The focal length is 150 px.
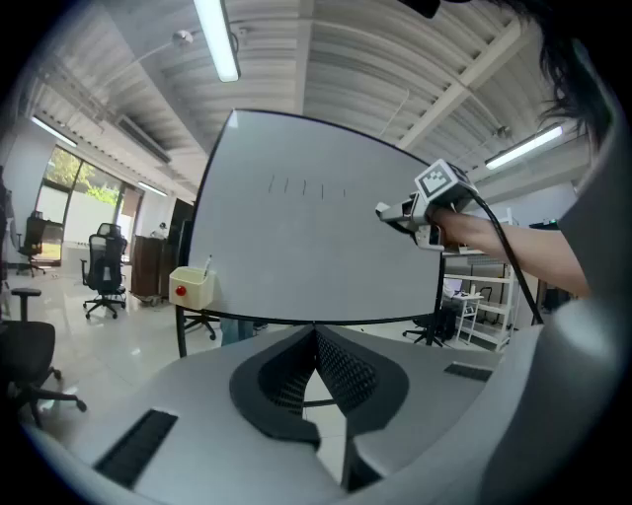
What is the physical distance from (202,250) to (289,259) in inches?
12.30

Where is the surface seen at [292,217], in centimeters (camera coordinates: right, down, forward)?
(-8.4, -12.6, 52.5)

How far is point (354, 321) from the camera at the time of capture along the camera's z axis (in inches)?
21.38

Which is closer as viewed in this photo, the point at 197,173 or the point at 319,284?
the point at 319,284

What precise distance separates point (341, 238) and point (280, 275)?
261mm

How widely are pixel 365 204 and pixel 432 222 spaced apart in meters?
0.40

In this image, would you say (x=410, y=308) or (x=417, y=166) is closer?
(x=410, y=308)

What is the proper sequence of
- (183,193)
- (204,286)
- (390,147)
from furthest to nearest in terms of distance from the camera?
(183,193)
(390,147)
(204,286)

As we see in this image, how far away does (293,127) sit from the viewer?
0.56 meters

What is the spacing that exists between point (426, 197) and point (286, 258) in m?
0.43

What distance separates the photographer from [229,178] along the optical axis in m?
0.48

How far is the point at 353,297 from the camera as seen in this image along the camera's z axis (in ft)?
1.80

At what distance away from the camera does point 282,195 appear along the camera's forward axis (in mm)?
523

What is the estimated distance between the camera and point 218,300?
0.45 metres

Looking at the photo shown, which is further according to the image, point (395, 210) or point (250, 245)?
point (250, 245)

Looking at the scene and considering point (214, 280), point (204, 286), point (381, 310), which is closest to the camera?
point (204, 286)

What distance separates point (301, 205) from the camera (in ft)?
1.76

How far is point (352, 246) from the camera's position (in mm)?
565

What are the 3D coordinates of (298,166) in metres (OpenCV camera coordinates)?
(-0.070, -0.346, 0.546)

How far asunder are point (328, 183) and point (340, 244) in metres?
0.25

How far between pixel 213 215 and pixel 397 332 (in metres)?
2.62

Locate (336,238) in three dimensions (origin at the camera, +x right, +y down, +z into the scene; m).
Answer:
(0.075, -0.053, 0.553)

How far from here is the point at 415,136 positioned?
1.65m
